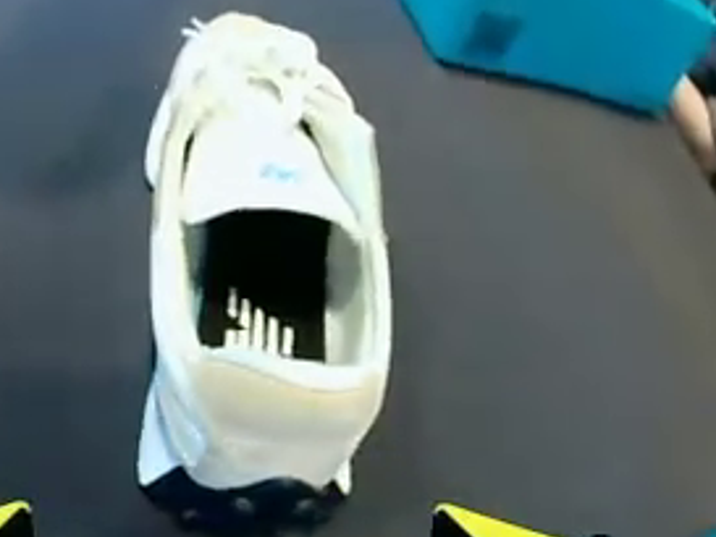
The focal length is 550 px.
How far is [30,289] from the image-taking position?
0.24 metres

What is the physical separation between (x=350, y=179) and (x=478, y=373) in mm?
145

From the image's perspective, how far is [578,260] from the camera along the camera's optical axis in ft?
1.24

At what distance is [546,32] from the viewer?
0.44 metres

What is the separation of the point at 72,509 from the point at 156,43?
0.32 m

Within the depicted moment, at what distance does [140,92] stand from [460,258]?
0.760 feet

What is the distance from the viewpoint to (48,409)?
21.5cm

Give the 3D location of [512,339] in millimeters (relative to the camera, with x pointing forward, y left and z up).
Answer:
(321, -94, -40)

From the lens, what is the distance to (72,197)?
10.91 inches

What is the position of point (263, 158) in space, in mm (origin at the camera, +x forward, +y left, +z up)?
(195, 33, 40)

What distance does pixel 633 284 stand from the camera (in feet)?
1.27

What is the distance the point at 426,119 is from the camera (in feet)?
1.32

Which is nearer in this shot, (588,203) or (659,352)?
(659,352)

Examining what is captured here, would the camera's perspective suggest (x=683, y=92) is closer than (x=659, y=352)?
No

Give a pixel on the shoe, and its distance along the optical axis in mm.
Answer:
[263,284], 229 mm

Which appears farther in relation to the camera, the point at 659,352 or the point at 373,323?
the point at 659,352

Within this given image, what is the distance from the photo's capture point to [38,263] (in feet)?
0.82

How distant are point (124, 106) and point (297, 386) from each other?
0.840 ft
